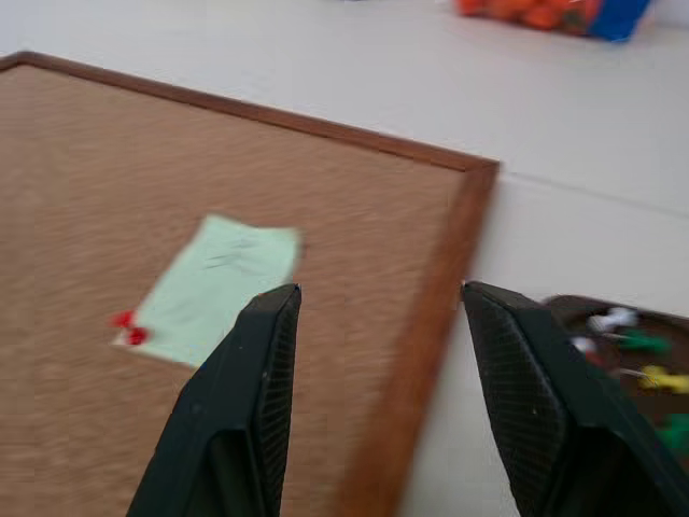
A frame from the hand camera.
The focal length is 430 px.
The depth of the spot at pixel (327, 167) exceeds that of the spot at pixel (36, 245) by 0.052m.
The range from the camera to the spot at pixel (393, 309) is 0.175m.
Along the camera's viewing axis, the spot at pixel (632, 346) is 0.165m out.
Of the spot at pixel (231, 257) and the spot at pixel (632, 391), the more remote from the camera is the spot at pixel (231, 257).
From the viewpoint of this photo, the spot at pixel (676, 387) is 0.152m away.
